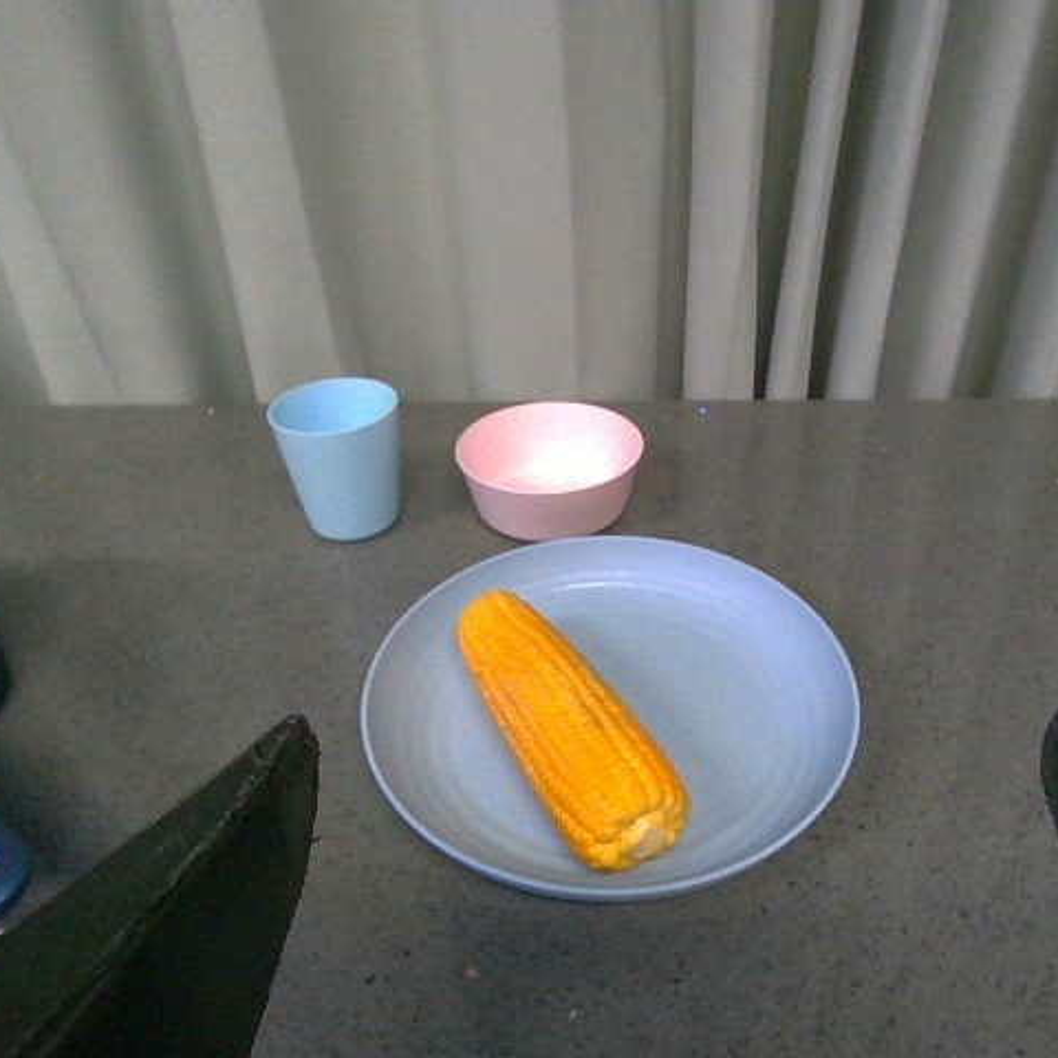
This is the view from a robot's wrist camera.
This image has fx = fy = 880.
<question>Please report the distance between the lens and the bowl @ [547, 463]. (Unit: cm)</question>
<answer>61.3 cm</answer>
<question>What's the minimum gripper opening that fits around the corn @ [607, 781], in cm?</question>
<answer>4.9 cm</answer>
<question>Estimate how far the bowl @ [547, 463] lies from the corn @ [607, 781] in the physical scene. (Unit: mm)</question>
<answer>317 mm</answer>
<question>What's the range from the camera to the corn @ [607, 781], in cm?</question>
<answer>33.4 cm</answer>
